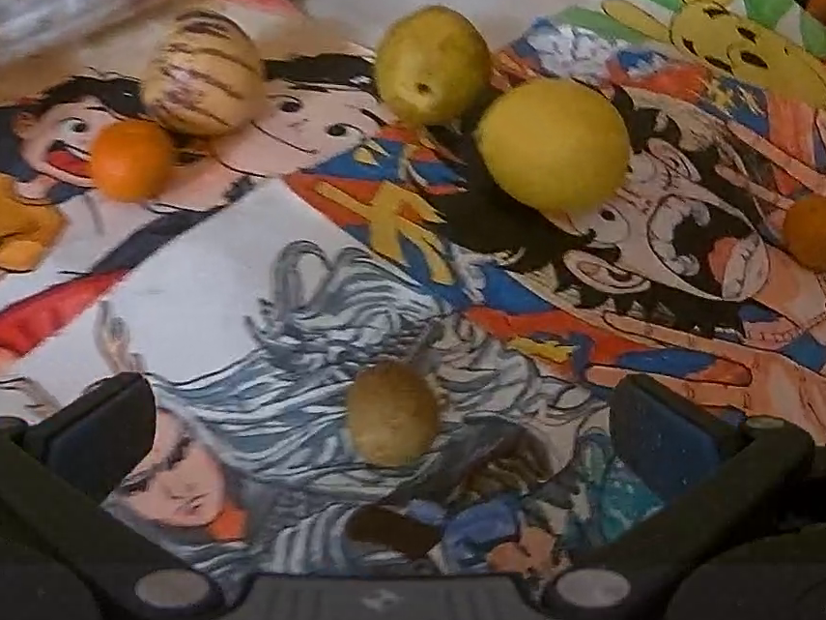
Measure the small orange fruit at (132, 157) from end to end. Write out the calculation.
True size ≈ 3.1 cm
Endpoints: (132, 119), (132, 201)
Apparent size = 201 - 119 = 82 px
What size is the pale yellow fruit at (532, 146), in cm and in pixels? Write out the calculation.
True size ≈ 6.3 cm
Endpoints: (478, 146), (629, 146)
Apparent size = 629 - 478 = 151 px
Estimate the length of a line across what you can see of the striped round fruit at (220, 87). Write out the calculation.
True size ≈ 4.9 cm
Endpoints: (158, 48), (258, 110)
Apparent size = sqrt((258 - 158)^2 + (110 - 48)^2) = 118 px
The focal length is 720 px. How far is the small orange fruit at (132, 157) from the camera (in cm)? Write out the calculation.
Depth = focal length * true size / apparent size = 720 * 3.1 / 82 = 27.2 cm
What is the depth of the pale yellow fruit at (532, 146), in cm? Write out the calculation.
Depth = focal length * true size / apparent size = 720 * 6.3 / 151 = 30.0 cm
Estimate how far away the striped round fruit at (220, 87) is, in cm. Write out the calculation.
Depth = focal length * true size / apparent size = 720 * 4.9 / 118 = 29.9 cm
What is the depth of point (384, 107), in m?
0.349
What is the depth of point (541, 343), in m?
0.241
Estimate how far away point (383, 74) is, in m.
0.317
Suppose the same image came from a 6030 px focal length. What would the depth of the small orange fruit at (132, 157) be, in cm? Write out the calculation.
Depth = focal length * true size / apparent size = 6030 * 3.1 / 82 = 228.0 cm
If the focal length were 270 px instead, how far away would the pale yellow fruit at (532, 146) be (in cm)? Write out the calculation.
Depth = focal length * true size / apparent size = 270 * 6.3 / 151 = 11.3 cm
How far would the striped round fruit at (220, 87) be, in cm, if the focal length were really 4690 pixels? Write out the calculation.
Depth = focal length * true size / apparent size = 4690 * 4.9 / 118 = 194.8 cm
